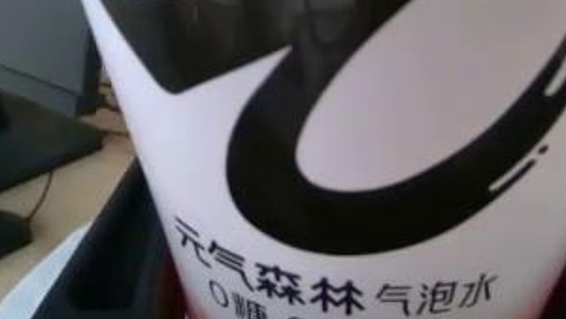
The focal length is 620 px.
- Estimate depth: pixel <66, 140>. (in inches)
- approx. 23.4 inches
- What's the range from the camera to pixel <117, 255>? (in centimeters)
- approx. 9.2 centimeters
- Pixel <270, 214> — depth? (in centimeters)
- approx. 6.5 centimeters
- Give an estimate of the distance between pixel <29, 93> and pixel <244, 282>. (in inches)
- approx. 16.2 inches
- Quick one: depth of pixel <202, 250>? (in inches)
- approx. 3.0 inches
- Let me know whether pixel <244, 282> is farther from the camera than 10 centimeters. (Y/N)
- N
